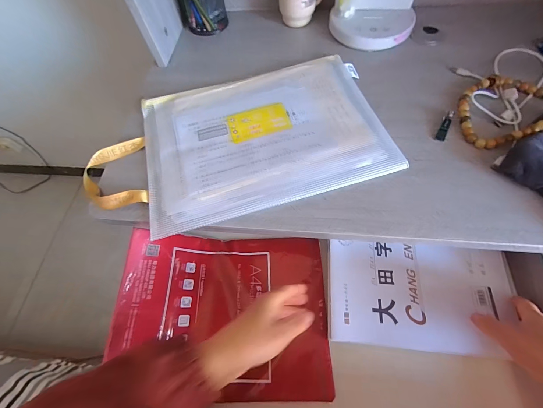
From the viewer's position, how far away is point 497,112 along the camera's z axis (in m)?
0.370

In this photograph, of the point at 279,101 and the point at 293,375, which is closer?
the point at 293,375

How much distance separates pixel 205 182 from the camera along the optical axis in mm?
329

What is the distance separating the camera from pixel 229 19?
50.8 cm

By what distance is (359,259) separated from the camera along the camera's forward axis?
38.5 centimetres

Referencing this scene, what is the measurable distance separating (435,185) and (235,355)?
0.999 ft

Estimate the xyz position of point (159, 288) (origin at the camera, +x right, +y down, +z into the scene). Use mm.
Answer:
(-158, 119, 348)

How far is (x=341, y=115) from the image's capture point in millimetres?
368

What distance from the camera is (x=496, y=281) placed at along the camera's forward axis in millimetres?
357

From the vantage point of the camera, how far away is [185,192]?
326 mm

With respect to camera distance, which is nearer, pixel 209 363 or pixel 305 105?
pixel 209 363

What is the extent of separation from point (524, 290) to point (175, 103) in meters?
0.593

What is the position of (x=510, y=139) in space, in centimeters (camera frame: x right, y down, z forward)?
(31.2, -8.4, 32.2)

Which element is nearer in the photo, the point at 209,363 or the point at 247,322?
the point at 209,363

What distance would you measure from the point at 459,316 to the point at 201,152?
42.8 centimetres

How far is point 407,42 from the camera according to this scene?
44.4 centimetres

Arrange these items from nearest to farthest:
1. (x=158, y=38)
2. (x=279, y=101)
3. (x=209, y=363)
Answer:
1. (x=209, y=363)
2. (x=279, y=101)
3. (x=158, y=38)

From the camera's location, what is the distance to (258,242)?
419mm

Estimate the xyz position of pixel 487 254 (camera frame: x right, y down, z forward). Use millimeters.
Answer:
(322, 75, 369)

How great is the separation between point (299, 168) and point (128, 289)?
10.85 inches

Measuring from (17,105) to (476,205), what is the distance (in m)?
1.575

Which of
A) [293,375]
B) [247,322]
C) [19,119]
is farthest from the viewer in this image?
[19,119]

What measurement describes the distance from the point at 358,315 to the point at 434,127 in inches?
11.38
